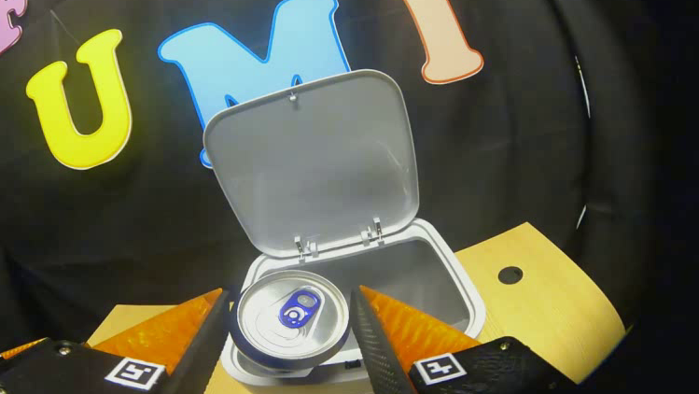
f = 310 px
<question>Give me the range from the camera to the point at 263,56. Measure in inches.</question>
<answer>17.6in.</answer>
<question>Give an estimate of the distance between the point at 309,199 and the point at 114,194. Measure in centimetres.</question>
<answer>46.7cm.</answer>
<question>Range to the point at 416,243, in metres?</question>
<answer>0.331m.</answer>
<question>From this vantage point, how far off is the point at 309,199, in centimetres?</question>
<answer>30.5cm.</answer>
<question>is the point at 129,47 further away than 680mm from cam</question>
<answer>Nope.</answer>
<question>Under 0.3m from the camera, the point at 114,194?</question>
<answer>Nope.</answer>
